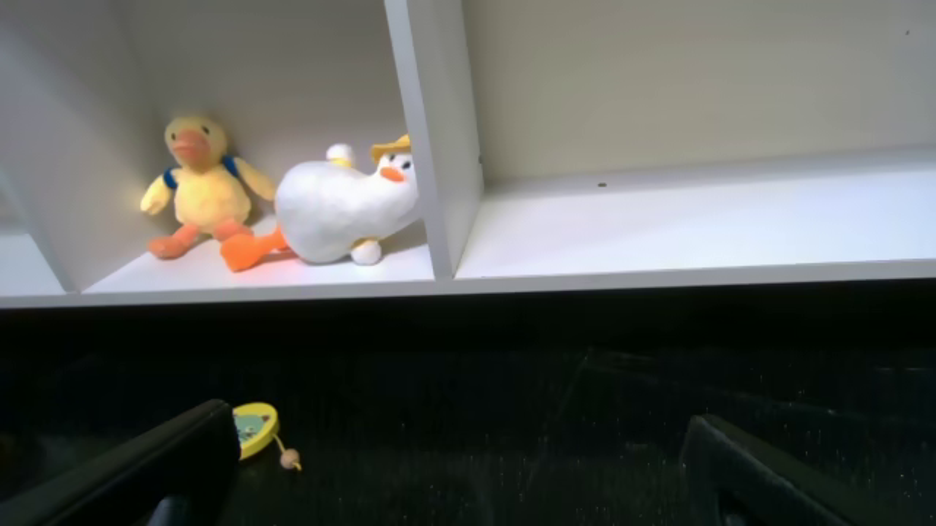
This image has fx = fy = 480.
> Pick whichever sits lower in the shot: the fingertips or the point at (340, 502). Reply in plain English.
The point at (340, 502) is lower in the shot.
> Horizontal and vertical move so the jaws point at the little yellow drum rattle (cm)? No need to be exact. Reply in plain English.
Move the gripper 16 centimetres to the left and 18 centimetres down.
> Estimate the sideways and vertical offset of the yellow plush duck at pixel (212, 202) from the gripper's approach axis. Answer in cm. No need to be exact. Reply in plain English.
The in-plane displacement from the gripper axis to the yellow plush duck at pixel (212, 202) amounts to 24 centimetres to the left and 8 centimetres down.
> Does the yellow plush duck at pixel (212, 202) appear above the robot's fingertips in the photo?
Yes.
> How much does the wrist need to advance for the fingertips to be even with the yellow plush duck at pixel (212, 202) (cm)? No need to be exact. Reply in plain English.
Around 33 centimetres to go.
